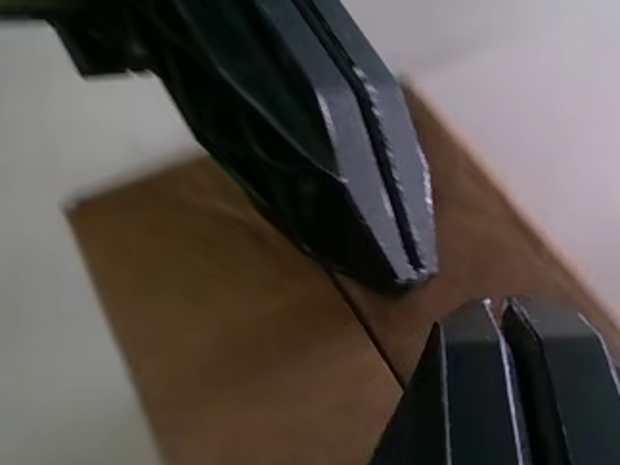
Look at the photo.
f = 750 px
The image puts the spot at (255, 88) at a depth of 118 millimeters.
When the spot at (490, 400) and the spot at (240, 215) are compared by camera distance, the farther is the spot at (240, 215).
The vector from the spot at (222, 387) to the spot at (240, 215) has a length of 32 millimeters.
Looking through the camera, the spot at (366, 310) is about 118 millimeters away.
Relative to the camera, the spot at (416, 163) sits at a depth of 121 millimeters.
